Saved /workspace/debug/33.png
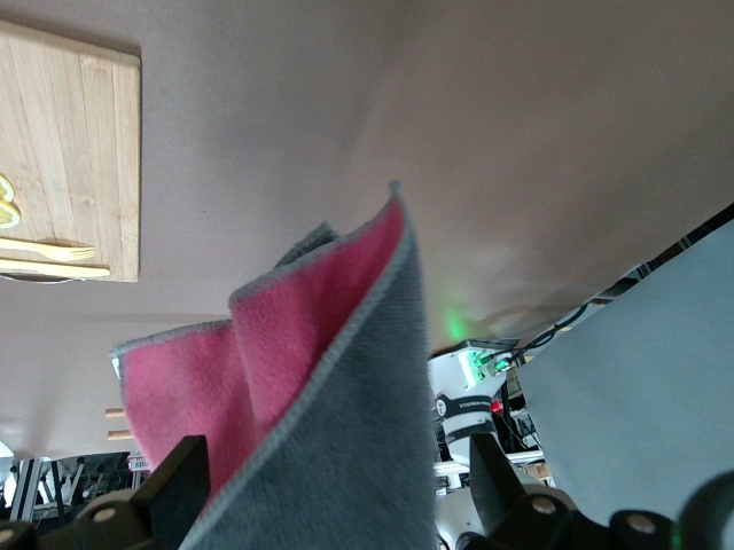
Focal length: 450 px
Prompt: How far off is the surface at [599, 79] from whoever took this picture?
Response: About 45.5 cm

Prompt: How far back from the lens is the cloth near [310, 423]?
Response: About 16.7 cm

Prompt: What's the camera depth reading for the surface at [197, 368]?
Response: About 21.7 cm

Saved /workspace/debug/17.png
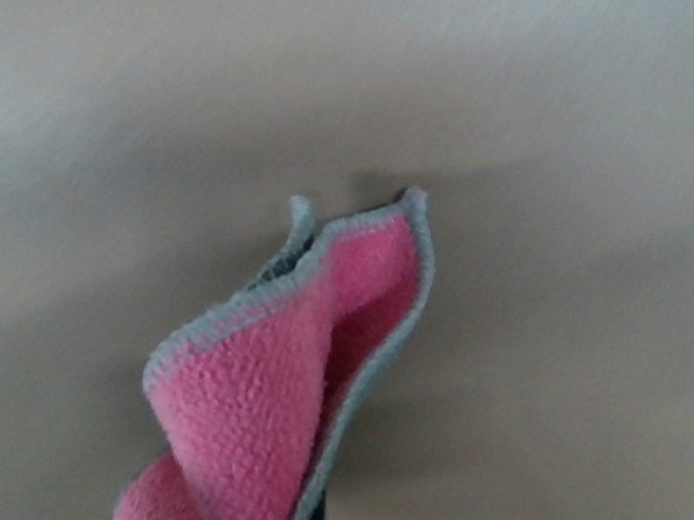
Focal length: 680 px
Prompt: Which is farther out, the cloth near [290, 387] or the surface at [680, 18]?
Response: The surface at [680, 18]

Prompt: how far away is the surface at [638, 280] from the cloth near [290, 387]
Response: About 10.1 cm

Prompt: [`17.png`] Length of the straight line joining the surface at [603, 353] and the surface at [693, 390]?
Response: About 2.7 cm

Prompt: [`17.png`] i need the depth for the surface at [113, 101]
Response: About 18.4 cm

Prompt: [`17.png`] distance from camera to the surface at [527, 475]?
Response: About 20.4 cm

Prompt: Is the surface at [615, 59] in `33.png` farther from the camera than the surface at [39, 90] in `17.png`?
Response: Yes

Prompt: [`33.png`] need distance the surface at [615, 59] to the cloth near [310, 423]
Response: About 46.7 cm

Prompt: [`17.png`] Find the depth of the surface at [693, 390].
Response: About 19.1 cm

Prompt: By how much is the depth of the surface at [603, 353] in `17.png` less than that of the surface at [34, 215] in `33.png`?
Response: 27.5 cm

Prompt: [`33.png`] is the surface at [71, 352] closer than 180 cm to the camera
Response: Yes

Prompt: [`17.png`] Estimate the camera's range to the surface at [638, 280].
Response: About 18.3 cm

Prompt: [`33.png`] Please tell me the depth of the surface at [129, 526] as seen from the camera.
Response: About 9.9 cm

